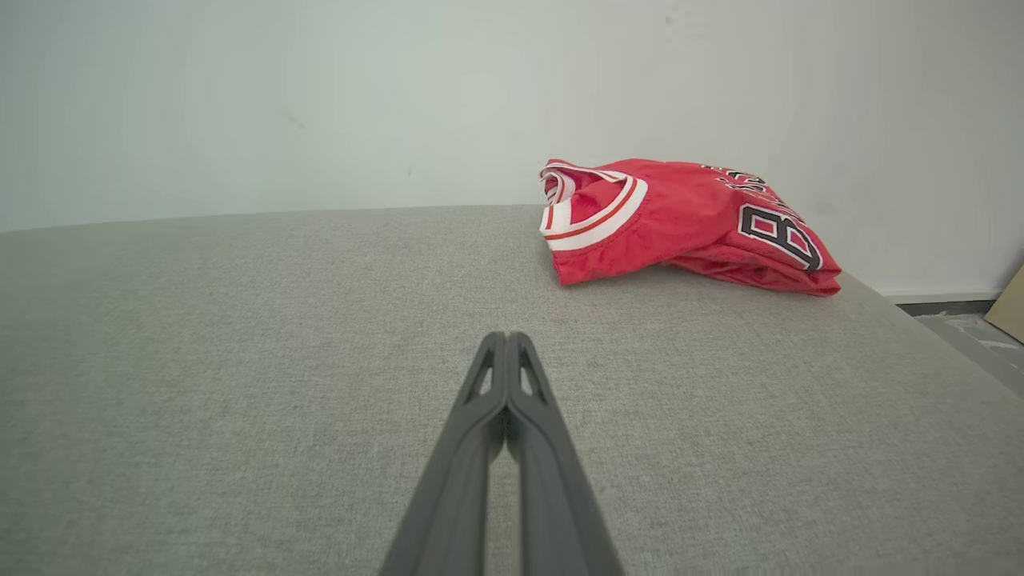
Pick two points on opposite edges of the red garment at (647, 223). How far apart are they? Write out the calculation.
Actual size ≈ 19.4 cm
Edge pixels: (541, 220), (813, 230)
Size in the image = √((813 − 541)² + (230 − 220)²) = 272 px
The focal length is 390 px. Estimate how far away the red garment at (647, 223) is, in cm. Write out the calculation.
Depth = focal length × actual size / size in the image = 390 × 19.4 / 272 = 27.8 cm
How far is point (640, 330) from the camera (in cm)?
25.0
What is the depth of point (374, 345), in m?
0.247
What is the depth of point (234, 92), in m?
0.537
